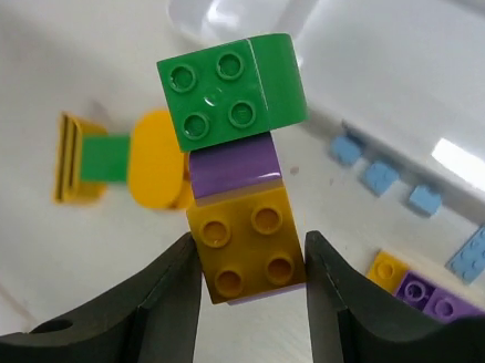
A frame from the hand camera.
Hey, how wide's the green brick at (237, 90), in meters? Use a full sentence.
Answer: The real-world width of the green brick at (237, 90) is close to 0.030 m.
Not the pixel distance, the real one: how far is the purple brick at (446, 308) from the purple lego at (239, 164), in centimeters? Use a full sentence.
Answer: The purple brick at (446, 308) and the purple lego at (239, 164) are 13.4 cm apart.
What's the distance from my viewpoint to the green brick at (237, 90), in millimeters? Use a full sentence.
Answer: Relative to the camera, the green brick at (237, 90) sits at a depth of 142 mm.
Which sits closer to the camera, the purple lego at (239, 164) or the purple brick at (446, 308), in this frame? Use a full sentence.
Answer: In the depth comparison of the purple lego at (239, 164) and the purple brick at (446, 308), the closer one is the purple lego.
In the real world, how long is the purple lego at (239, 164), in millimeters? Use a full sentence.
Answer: The object referred to as the purple lego at (239, 164) is roughly 30 mm long.
